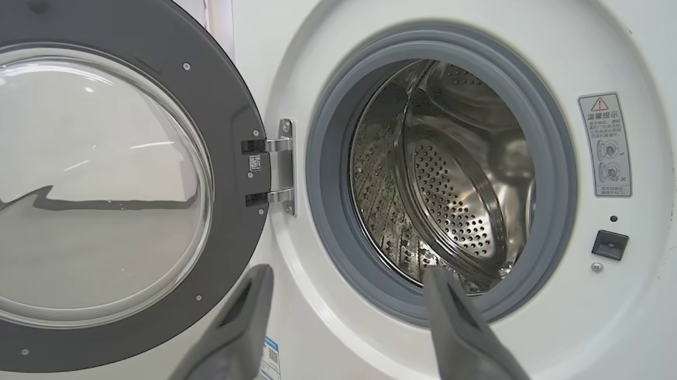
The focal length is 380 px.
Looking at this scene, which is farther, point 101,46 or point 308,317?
point 308,317

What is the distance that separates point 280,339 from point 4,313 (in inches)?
14.56

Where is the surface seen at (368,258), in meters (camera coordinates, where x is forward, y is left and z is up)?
(0.522, -0.040, -0.094)

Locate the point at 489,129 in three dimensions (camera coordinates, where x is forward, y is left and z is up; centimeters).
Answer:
(65.7, -25.6, 10.2)

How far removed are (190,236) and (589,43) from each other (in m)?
0.432

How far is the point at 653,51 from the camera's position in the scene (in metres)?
0.244

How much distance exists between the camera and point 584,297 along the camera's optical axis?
0.314m

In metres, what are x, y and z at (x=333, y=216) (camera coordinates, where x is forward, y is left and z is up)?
(0.517, 0.008, -0.036)

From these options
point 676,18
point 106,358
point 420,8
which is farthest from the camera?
point 106,358

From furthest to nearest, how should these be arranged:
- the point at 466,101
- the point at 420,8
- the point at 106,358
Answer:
the point at 466,101
the point at 106,358
the point at 420,8

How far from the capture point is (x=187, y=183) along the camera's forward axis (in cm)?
43.3

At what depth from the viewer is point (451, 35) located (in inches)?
13.37

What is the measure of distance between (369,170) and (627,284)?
0.446 meters

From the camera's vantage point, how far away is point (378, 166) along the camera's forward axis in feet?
2.316

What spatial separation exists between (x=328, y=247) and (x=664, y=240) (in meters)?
0.349

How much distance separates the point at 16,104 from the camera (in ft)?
1.070

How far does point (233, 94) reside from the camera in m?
0.450

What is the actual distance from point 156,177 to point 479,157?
530 mm

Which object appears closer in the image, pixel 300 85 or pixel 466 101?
pixel 300 85

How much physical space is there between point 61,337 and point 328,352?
328 millimetres

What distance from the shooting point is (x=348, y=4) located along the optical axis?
1.333ft

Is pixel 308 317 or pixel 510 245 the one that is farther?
pixel 510 245

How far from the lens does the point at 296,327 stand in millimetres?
574
